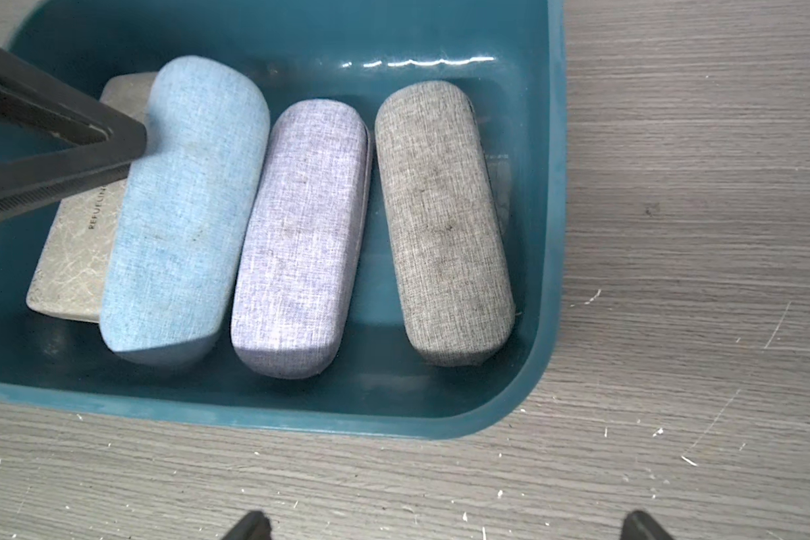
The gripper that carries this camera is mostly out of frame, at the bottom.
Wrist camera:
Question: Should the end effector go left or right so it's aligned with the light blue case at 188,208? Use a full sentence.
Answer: To grasp the light blue case at 188,208, the jaws have to slide left.

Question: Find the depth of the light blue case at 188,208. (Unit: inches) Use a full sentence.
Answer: In camera coordinates, the light blue case at 188,208 has a depth of 9.2 in.

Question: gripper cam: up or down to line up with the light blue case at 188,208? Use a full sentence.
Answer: To be aimed dead at the light blue case at 188,208, I should move in my camera view up.

